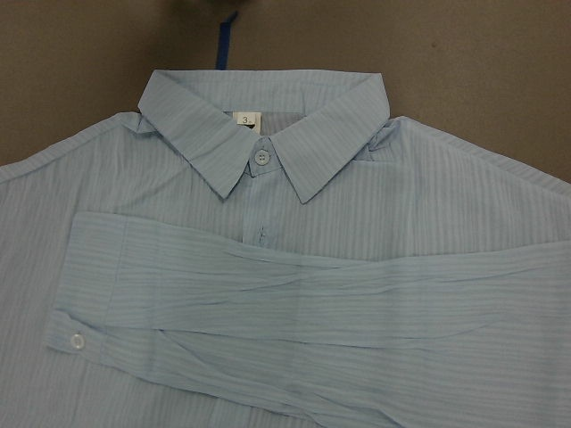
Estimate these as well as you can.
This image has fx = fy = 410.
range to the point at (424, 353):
11.9in
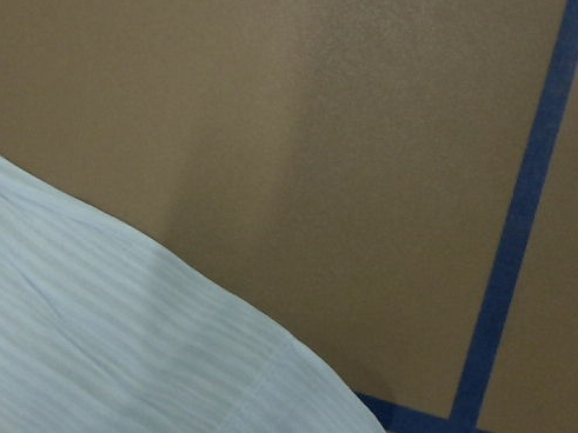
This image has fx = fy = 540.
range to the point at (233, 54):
7.8in
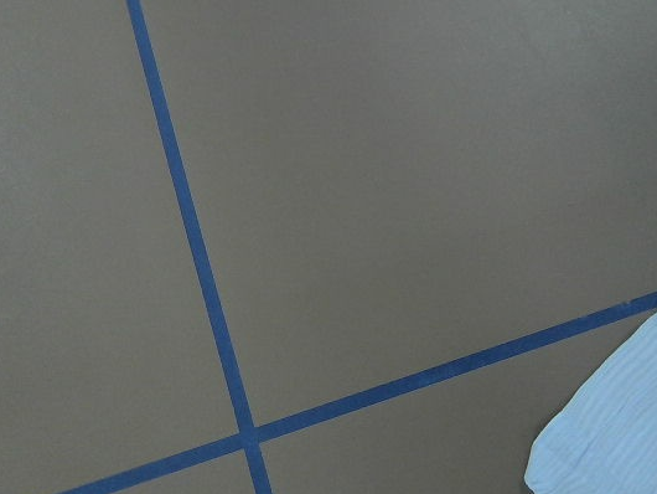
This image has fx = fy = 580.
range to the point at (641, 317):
15.1in
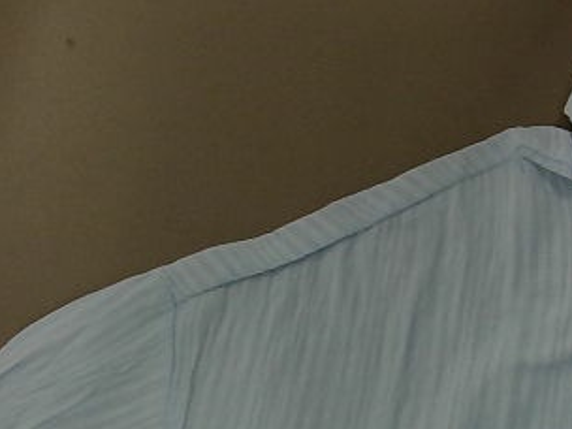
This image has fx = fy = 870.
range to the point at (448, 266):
11.8in
